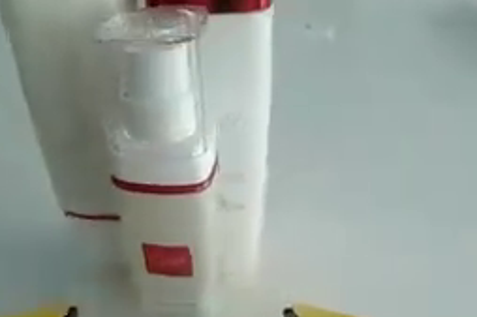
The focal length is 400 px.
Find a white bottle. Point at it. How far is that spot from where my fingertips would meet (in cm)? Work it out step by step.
Where the fingertips would meet: at (214, 299), depth: about 12.8 cm
White bottle: at (160, 135), depth: about 9.8 cm
Ahead = object depth - fingertip depth = 9.8 - 12.8 = -3.0 cm
Right of the fingertips: about -1.6 cm
Down from the fingertips: about -5.6 cm
Total distance = sqrt(ahead^2 + right^2 + down^2) = sqrt((-3.0)^2 + (-1.6)^2 + (-5.6)^2) = 6.6 cm
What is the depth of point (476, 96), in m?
0.30
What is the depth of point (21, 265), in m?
0.18
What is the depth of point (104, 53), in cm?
9.5
